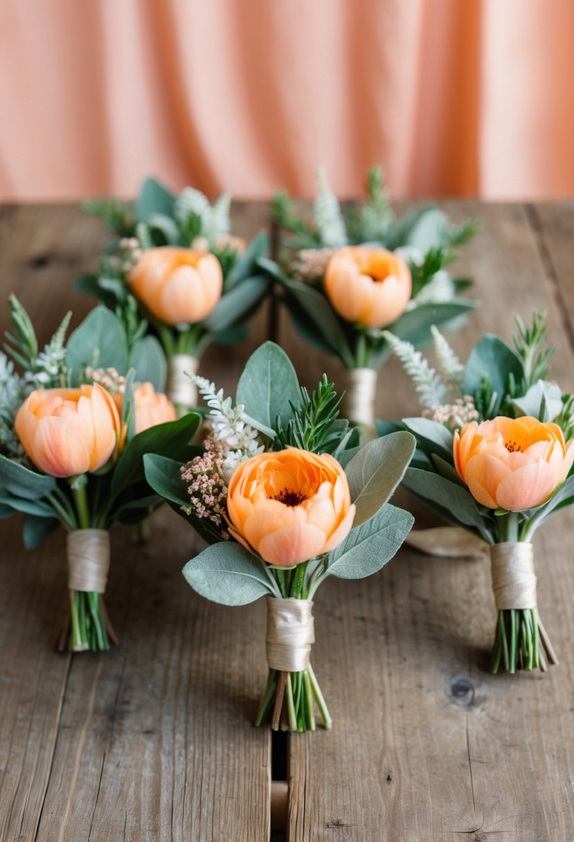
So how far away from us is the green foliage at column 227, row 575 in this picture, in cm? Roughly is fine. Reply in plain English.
Measured from the camera, the green foliage at column 227, row 575 is 49 cm away.

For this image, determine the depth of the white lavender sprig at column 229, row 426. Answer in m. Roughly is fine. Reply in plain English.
In camera coordinates, the white lavender sprig at column 229, row 426 has a depth of 0.51 m.

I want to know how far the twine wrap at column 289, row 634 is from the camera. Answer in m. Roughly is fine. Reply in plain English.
The distance from the camera to the twine wrap at column 289, row 634 is 0.51 m.

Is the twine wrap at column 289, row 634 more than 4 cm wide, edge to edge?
no

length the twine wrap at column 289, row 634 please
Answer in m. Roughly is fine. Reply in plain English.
The overall length of the twine wrap at column 289, row 634 works out to 0.03 m.

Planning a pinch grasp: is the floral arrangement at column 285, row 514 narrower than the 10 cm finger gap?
yes

